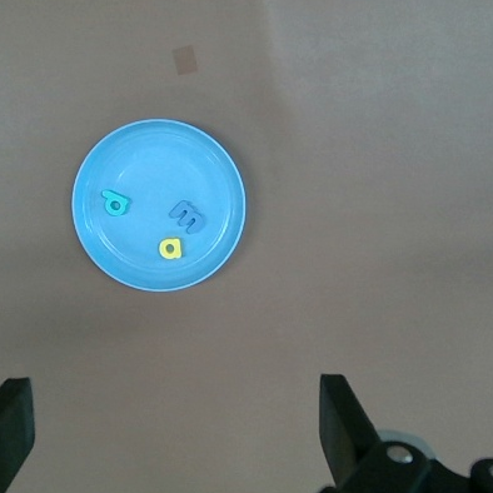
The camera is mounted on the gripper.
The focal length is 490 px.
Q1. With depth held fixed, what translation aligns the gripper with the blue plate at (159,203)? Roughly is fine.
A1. Left: 5 cm and up: 2 cm

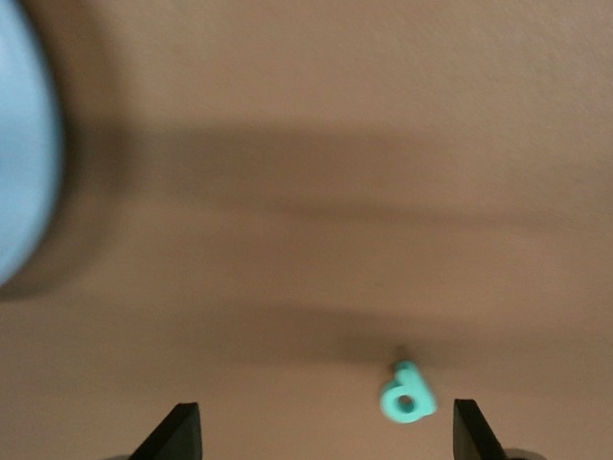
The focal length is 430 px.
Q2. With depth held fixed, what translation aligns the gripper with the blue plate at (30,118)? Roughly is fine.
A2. Left: 13 cm and up: 12 cm

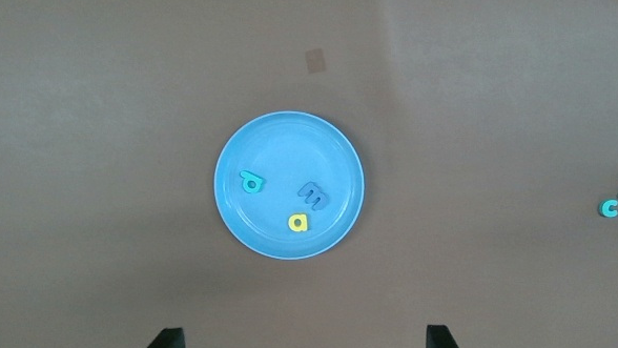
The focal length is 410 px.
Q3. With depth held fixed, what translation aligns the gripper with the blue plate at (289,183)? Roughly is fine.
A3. Left: 5 cm and up: 2 cm

